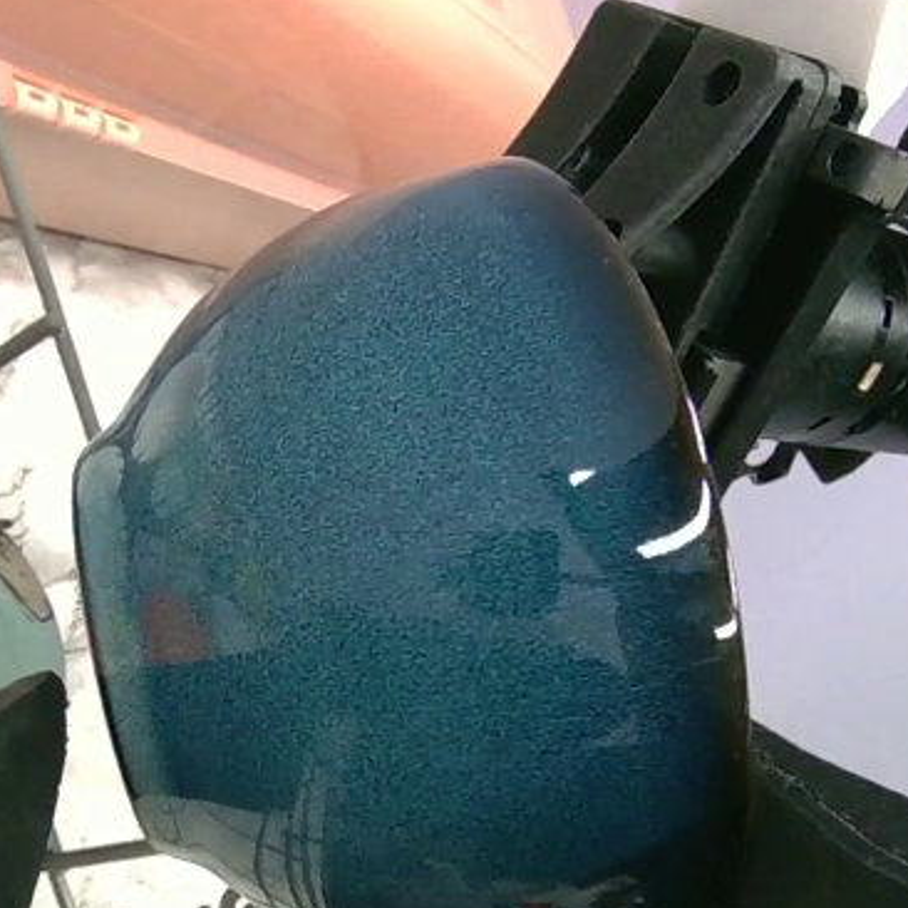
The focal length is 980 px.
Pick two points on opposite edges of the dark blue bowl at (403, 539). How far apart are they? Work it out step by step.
True span: about 7.6 cm
Opposite edges: (97, 666), (720, 530)
Apparent span = sqrt((720 - 97)^2 + (666 - 530)^2) = 638 px
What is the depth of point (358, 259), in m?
0.111
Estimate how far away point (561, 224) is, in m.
0.108
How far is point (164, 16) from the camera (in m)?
0.359
